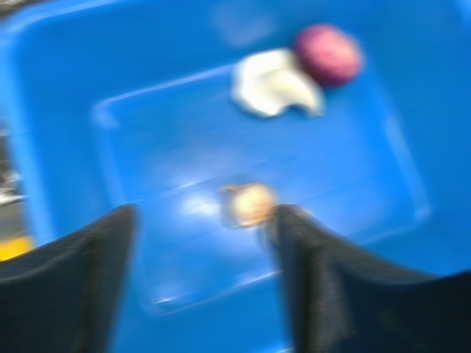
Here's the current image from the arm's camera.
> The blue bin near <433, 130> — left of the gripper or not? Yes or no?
No
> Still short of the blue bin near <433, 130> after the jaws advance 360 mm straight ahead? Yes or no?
No
